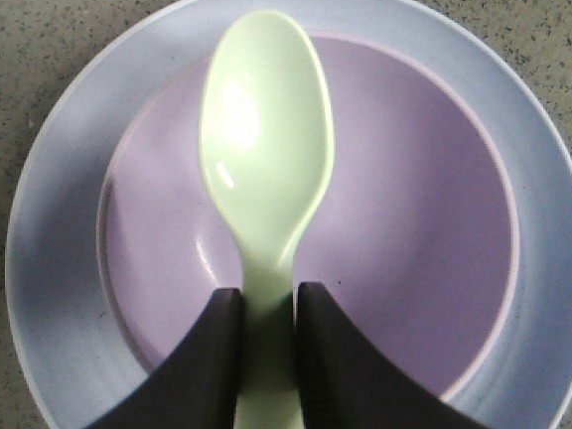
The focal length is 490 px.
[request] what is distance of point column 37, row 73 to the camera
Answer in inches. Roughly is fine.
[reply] 9 inches
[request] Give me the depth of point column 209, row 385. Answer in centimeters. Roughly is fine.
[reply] 8 centimeters
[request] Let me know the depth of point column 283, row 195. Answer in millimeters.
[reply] 126 millimeters
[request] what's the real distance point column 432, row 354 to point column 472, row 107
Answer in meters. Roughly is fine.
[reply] 0.11 meters
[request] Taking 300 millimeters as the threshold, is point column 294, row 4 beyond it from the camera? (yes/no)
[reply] no
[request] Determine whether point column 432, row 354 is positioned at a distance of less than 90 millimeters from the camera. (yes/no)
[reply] no
